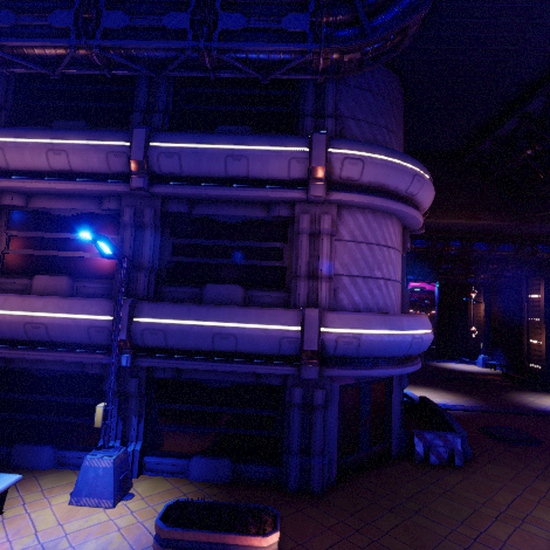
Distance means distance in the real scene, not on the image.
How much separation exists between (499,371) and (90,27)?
35773mm

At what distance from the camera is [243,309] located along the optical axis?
9748 millimetres

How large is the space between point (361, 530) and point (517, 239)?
19.5 metres

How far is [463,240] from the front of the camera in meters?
22.7

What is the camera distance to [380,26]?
7.68m

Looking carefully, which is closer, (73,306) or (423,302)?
(73,306)

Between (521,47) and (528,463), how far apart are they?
13078 millimetres

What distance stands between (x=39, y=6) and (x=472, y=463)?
1717 centimetres

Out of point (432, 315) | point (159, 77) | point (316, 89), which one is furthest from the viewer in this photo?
point (432, 315)

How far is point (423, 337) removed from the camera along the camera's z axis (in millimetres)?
10734

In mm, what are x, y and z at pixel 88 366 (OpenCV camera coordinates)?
(-5252, 2567, 10675)

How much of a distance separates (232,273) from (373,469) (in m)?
7.28

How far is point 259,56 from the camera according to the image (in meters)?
7.96

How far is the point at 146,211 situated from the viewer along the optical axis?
1057 centimetres

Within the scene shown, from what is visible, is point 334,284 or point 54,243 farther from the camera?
point 54,243

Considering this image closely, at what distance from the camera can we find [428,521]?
888cm

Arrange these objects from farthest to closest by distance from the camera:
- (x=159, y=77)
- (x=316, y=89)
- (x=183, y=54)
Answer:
(x=316, y=89)
(x=159, y=77)
(x=183, y=54)

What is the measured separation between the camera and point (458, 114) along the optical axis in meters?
14.7

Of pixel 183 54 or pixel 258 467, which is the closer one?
pixel 183 54

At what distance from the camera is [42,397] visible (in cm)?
1086

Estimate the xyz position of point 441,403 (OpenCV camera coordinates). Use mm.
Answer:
(8826, 6735, 20045)

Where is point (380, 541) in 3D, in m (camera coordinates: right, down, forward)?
(2.22, 5.55, 8.05)

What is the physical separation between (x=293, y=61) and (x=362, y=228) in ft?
16.1
